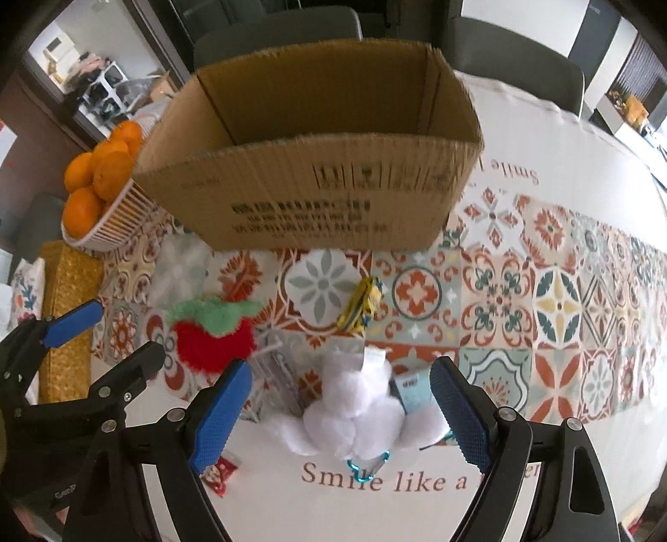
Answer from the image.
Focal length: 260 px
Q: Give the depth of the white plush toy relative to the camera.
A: 16.7 centimetres
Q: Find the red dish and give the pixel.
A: Not in this picture
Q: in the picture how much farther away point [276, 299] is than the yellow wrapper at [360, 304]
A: 3.5 centimetres
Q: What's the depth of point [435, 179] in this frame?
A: 13.9 centimetres
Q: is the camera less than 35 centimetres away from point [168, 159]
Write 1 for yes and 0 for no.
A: 1
